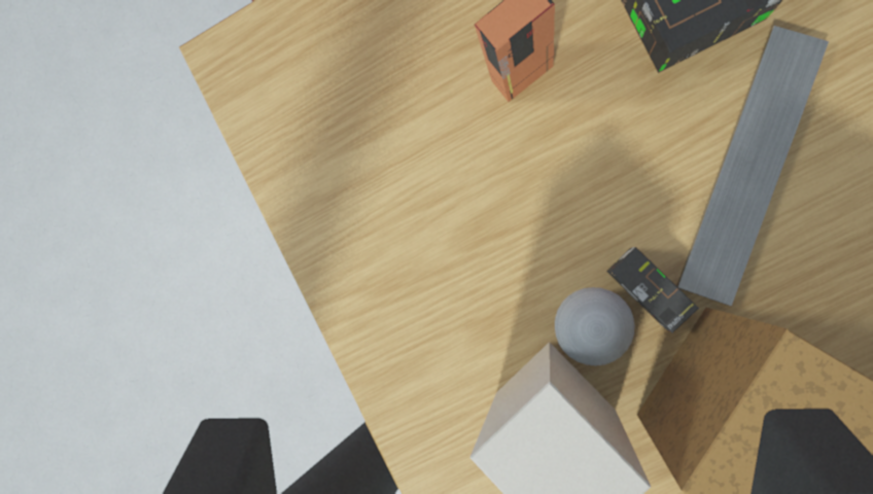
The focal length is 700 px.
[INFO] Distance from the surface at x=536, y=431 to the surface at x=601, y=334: 121 millimetres
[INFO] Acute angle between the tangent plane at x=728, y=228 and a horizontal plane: 0 deg
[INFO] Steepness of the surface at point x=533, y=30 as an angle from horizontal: 90 deg
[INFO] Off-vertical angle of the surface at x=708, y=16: 90 deg
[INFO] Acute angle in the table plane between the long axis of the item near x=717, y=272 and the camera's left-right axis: 70 deg
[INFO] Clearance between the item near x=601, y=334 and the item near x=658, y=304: 6 millimetres
